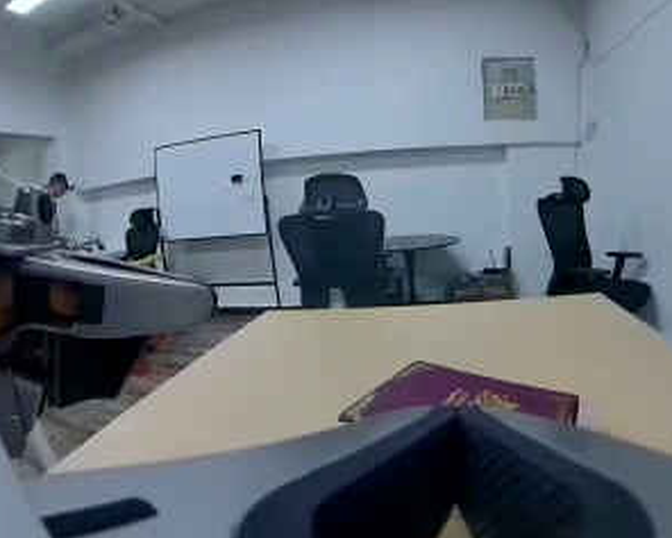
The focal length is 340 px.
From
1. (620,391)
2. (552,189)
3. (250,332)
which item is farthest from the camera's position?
(552,189)

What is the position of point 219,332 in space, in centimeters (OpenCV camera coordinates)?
(-105.3, 56.2, 317.9)

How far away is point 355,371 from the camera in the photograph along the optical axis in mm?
640

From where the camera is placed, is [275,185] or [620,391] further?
[275,185]

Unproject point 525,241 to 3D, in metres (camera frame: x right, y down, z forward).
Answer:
(1.565, -0.218, 2.545)

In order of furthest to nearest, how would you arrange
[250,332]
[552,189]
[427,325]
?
[552,189], [250,332], [427,325]

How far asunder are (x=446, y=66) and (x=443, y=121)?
1.549 feet

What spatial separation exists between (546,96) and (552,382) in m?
2.722

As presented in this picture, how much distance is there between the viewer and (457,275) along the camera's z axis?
2831mm

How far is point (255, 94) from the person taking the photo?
3.032 metres

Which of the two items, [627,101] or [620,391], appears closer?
[620,391]

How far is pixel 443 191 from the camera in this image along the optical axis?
2729 mm

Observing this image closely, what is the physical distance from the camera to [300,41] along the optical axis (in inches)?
109.81

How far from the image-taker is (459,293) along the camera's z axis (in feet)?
8.504

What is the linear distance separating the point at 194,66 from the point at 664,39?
12.817ft

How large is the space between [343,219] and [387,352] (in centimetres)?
97.3

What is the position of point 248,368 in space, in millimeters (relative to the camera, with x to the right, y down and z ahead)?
(-180, 198, 709)

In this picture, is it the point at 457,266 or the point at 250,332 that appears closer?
the point at 250,332

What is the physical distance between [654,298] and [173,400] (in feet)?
7.534

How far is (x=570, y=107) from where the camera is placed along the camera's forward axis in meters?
2.152

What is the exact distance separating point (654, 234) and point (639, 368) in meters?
1.689

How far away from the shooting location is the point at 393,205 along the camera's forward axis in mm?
2892

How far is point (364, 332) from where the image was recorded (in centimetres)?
81.7
